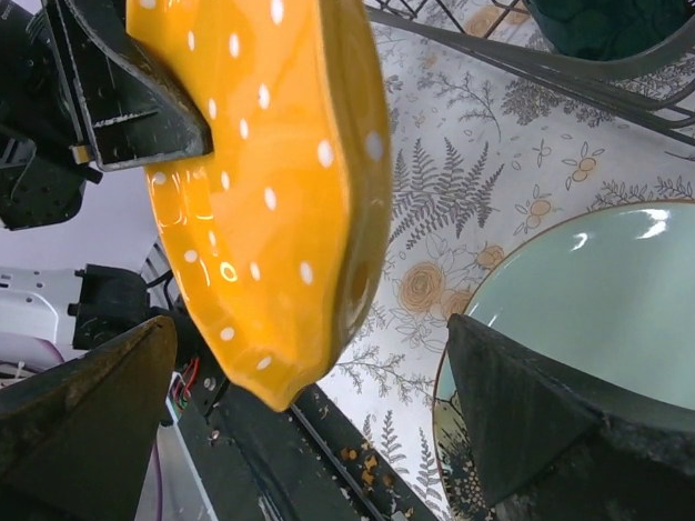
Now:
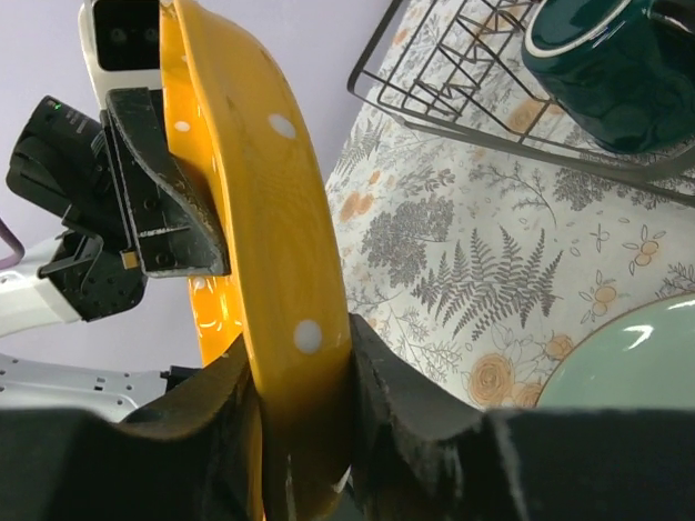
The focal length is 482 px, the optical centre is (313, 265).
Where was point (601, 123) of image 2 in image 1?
[565, 29]
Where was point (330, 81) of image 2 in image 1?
out of view
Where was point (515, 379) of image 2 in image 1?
[445, 286]
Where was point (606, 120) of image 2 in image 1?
[571, 26]
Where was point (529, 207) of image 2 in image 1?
[475, 119]
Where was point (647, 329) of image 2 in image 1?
[584, 237]
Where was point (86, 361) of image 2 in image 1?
out of view
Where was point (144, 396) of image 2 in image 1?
[57, 294]
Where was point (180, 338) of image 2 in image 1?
[97, 240]
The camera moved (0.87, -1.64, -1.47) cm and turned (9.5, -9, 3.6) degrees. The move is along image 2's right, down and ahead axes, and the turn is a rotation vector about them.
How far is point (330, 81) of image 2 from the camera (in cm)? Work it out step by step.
In image 1: out of view, so can't triangulate
Depth ≈ 84.0 cm
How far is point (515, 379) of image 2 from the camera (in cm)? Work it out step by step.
In image 1: (445, 286)
Lens distortion: small
Corrected for the turn = (445, 286) rotated by (-9.5, 9, -3.6) degrees = (538, 360)
Shift in x = 538 - 515 = 23 px
Pixels from centre = 538 - 313 = 225 px
Depth = (focal length * move right - pixels from centre * move ahead) / shift = (482 * 0.87 - 225 * (-1.47)) / 23 = (419.34 - (-330.75)) / 23 = 750.09 / 23 = 32.6 cm
